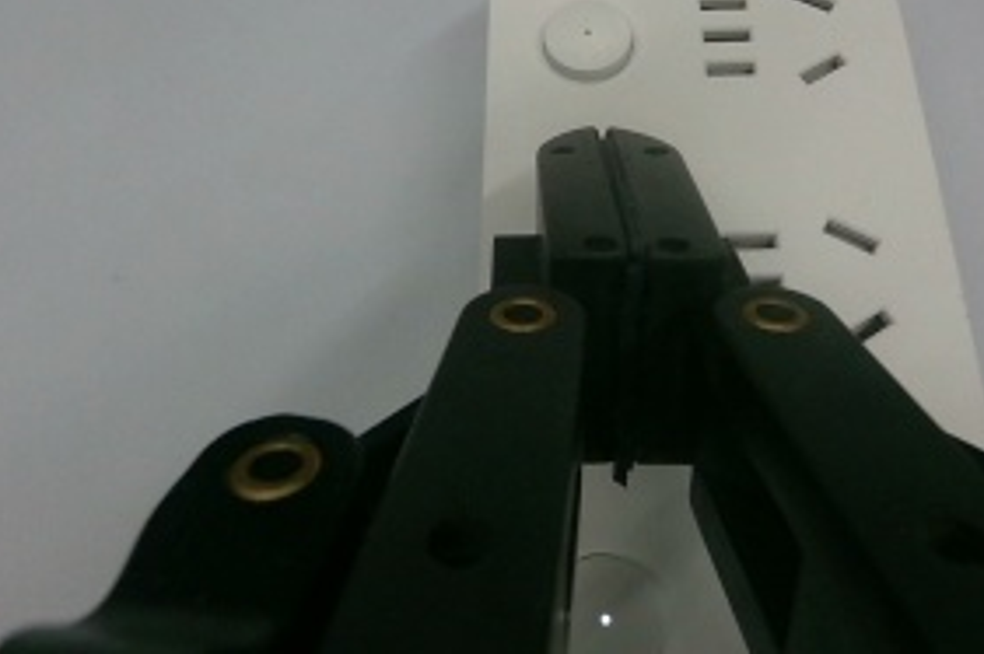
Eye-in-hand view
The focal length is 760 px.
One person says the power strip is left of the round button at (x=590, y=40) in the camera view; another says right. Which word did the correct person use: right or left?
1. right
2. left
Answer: 1.
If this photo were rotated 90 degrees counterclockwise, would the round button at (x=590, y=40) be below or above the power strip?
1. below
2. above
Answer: 1.
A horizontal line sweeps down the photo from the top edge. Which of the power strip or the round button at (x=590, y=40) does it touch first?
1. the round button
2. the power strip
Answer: 1.
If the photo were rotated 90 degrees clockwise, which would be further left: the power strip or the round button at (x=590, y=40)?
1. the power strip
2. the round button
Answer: 1.
